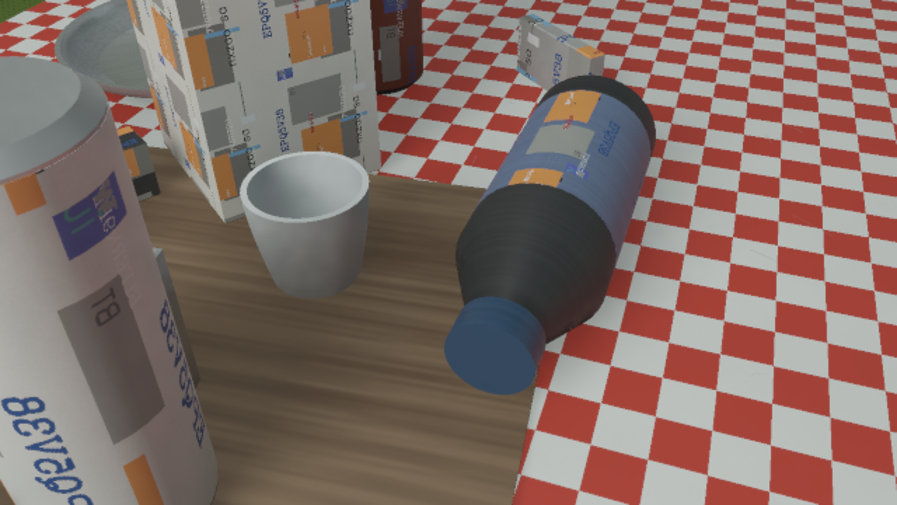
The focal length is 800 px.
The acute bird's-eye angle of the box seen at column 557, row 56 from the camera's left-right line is 59°.
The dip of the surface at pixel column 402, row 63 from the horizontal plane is 90°.
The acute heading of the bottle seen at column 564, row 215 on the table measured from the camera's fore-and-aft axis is 21°.
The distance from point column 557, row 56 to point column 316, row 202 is 17.7 cm.
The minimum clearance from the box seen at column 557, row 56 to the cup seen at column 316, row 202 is 15.9 cm.
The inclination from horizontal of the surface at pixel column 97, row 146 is 90°.
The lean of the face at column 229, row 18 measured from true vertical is 0°.
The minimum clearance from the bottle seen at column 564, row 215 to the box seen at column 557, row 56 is 6.8 cm.
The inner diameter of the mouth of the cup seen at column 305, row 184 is 4.4 cm.
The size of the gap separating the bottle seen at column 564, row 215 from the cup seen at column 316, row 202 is 3.9 cm.
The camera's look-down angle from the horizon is 39°.
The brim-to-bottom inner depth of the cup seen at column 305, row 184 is 3.7 cm.
